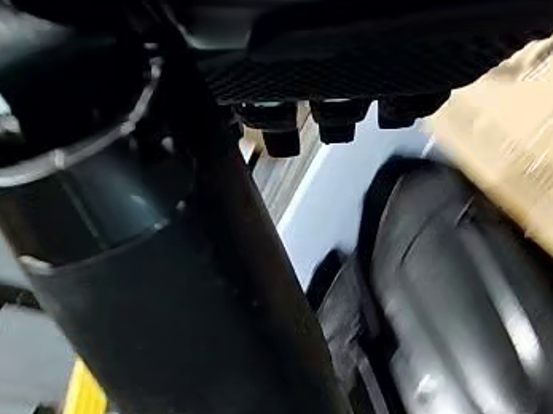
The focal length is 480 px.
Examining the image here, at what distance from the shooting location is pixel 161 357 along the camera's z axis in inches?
2.41

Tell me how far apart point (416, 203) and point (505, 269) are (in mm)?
97

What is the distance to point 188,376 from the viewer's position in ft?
0.204

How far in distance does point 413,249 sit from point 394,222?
3.8 centimetres

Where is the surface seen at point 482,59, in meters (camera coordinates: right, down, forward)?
(0.027, -0.019, 0.065)

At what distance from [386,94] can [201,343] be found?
0.045m

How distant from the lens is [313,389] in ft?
0.224

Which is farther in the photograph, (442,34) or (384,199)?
(384,199)

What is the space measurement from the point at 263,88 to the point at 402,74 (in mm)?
19

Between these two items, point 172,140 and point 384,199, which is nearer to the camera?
point 172,140

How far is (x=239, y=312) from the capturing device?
61mm

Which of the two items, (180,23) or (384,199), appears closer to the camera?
(180,23)

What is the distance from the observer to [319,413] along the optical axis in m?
0.069

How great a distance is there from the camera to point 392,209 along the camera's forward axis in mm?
376

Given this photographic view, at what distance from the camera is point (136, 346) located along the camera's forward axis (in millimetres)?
61

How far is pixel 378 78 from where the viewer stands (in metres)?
0.069

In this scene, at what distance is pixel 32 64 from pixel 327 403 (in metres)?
0.058

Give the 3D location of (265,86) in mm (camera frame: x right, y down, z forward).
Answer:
(-1, -16, 69)

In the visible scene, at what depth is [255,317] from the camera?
6.2cm

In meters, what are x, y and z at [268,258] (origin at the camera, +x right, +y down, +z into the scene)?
(-0.001, 0.007, 0.065)
